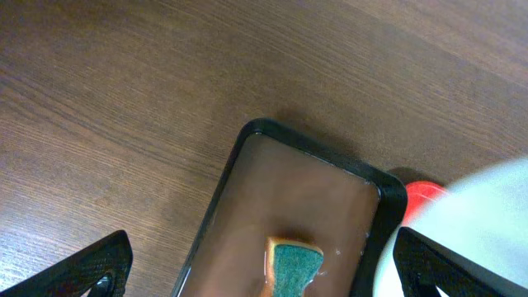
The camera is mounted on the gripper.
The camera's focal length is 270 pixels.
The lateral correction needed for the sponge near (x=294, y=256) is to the right.
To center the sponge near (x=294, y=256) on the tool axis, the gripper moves 0.028 m to the right and 0.137 m down.
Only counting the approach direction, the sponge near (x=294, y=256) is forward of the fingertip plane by 0.117 m.
